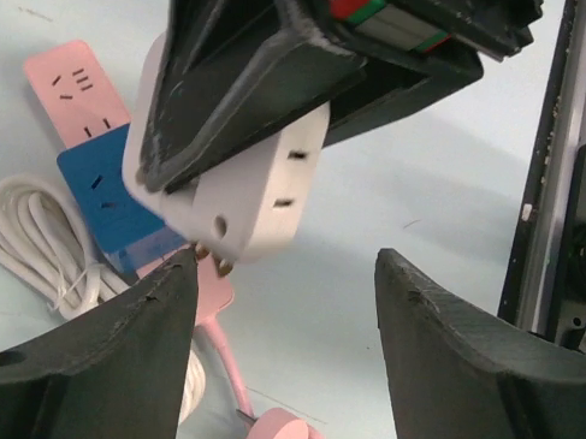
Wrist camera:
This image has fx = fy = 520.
Input: Ignoring the half of the frame that the blue cube socket is missing from, which half remains to look at, left or right?
Output: left
Input: If they were matching objects, which would take up more pixels in this wrist-camera shot, the blue cube socket or the white power strip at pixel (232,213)?
Output: the white power strip
Input: Going left to right through the image, is the white power strip the first of the white power strip and the blue cube socket you would count?
Output: no
Input: If the white power strip and the blue cube socket were towed in a line straight toward the camera, would the blue cube socket be in front?
Output: no
